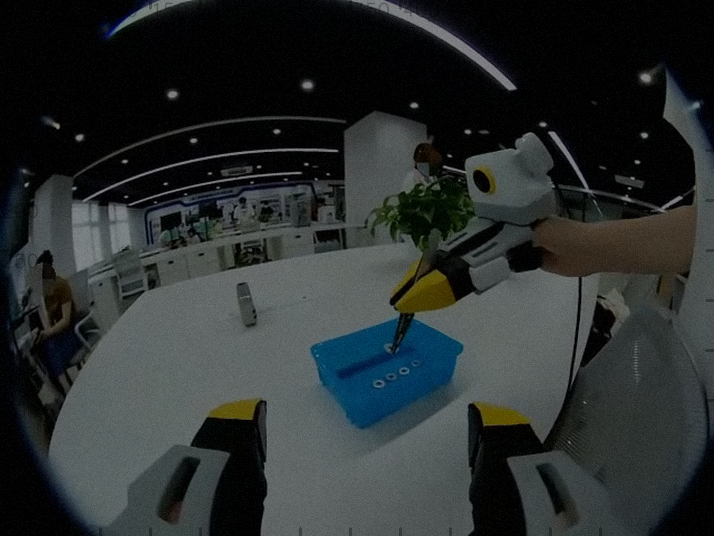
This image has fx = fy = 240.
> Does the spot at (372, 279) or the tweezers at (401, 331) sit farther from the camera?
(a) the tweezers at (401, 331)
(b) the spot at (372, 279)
b
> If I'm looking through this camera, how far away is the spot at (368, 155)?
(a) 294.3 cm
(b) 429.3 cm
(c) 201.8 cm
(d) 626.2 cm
a
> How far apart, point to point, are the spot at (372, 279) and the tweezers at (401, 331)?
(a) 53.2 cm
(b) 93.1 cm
a
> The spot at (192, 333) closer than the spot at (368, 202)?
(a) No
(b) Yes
b
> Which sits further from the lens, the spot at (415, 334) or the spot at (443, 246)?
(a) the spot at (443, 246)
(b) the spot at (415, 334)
b
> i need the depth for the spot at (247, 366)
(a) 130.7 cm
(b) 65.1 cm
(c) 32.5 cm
c
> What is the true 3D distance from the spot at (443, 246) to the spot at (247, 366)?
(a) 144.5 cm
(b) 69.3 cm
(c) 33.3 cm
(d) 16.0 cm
c
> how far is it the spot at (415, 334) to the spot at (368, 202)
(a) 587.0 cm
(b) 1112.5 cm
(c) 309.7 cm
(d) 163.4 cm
c
